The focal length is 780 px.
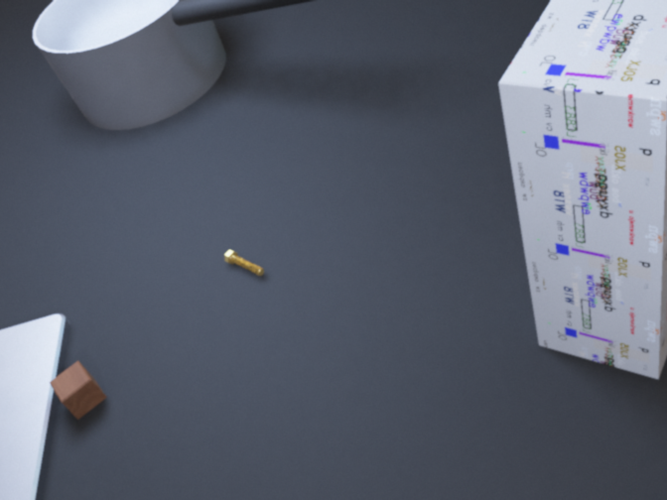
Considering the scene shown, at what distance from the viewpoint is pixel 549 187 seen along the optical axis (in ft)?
1.215

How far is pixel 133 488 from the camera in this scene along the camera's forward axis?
489 mm

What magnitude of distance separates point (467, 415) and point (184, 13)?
1.502 feet

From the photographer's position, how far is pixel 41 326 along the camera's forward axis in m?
0.597

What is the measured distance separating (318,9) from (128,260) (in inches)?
14.32

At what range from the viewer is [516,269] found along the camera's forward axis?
522 mm

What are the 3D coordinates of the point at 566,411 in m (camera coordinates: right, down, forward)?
(0.133, 0.092, 0.443)

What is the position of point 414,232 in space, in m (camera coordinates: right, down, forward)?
(0.059, -0.013, 0.571)

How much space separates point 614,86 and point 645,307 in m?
0.135

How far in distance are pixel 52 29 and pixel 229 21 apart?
0.191 metres

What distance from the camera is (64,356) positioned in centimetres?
58.0

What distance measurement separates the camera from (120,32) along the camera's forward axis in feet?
2.846

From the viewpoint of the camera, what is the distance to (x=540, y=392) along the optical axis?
0.456 meters

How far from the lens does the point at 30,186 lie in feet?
2.488

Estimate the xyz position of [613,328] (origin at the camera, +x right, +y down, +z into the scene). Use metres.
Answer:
(0.154, 0.043, 0.426)

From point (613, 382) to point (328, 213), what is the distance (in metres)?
0.255

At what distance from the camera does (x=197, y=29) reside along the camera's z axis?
0.755m
